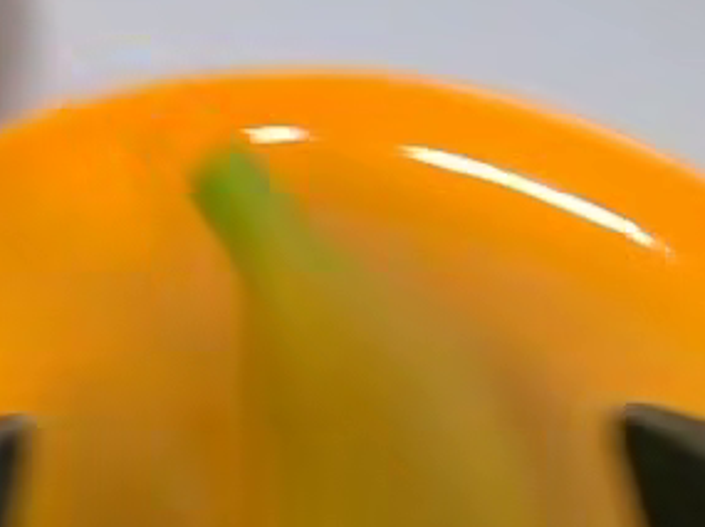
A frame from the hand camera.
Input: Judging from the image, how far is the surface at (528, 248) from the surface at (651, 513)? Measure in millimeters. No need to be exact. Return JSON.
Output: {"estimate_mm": 98}
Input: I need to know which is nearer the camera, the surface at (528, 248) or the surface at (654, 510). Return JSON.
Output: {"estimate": "surface at (654, 510)"}
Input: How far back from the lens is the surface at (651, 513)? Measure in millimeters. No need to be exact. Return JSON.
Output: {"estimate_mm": 96}
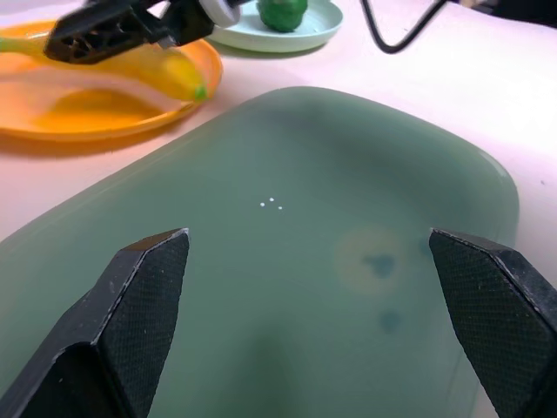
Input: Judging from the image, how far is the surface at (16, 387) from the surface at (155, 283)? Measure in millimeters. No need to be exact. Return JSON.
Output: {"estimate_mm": 30}
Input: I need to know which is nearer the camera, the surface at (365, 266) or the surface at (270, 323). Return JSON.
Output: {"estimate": "surface at (270, 323)"}
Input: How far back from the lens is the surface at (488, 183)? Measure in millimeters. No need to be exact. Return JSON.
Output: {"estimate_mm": 230}
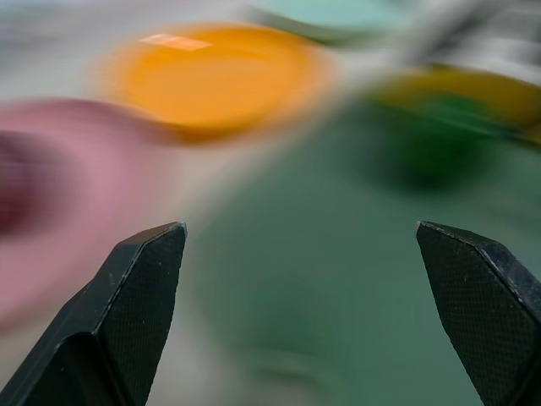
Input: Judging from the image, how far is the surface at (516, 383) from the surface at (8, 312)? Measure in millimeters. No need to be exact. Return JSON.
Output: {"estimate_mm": 212}
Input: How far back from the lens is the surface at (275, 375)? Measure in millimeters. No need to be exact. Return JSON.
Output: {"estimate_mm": 142}
